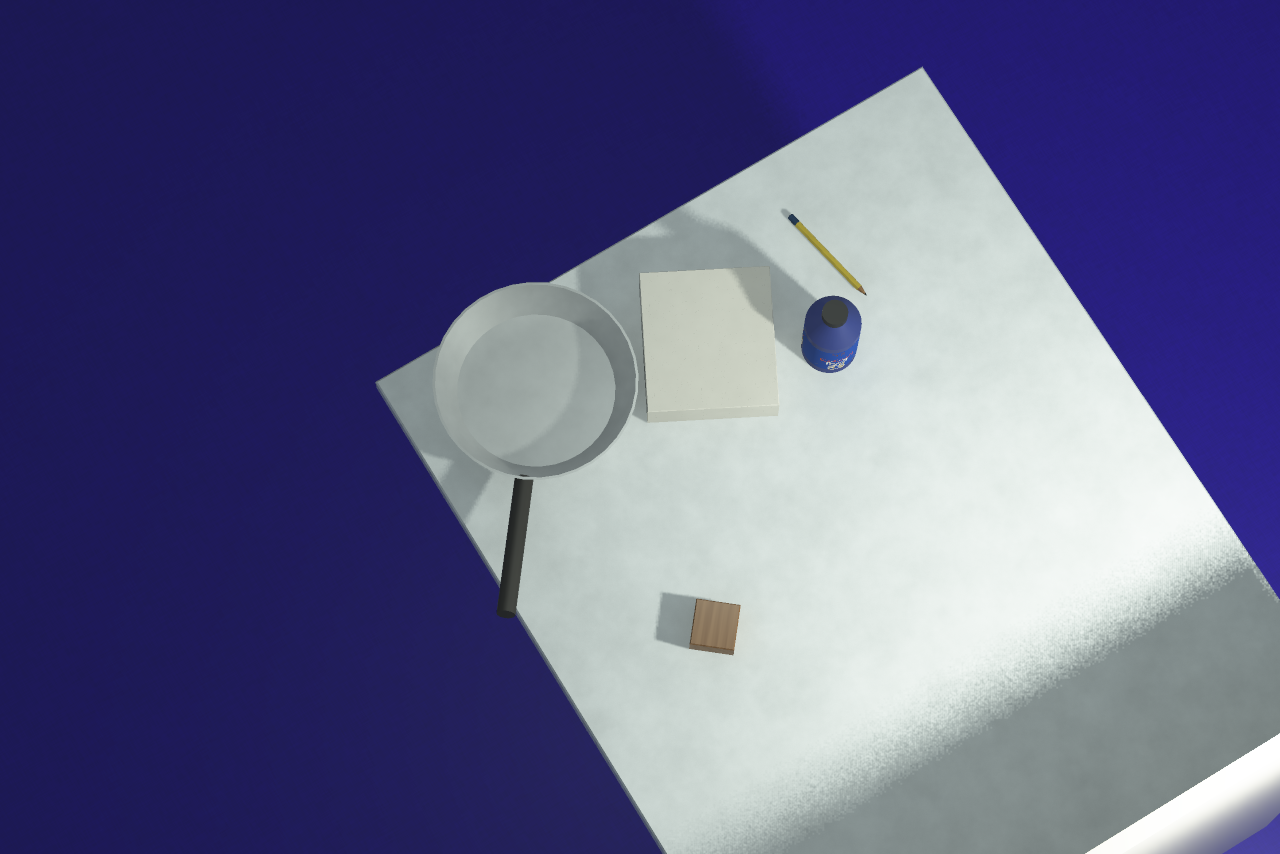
Camera-to-pan seen at column 533, row 393 range?
Answer:
4.35 m
Please estimate how far the box seen at column 708, row 344 lies from the pan seen at column 533, row 393.
Answer:
0.21 m
What's the depth of the bottle seen at column 831, row 334 in this frame?
Answer:
4.26 m
depth from camera for the point at column 1208, row 319
Answer:
5.15 m
depth from camera for the box seen at column 708, row 344
Answer:
4.33 m
Guess how far the pencil seen at column 826, row 253 is from the lens.
Answer:
4.40 m
how far away is the bottle seen at column 831, row 334 from the point at column 1208, row 319
Answer:
1.06 m
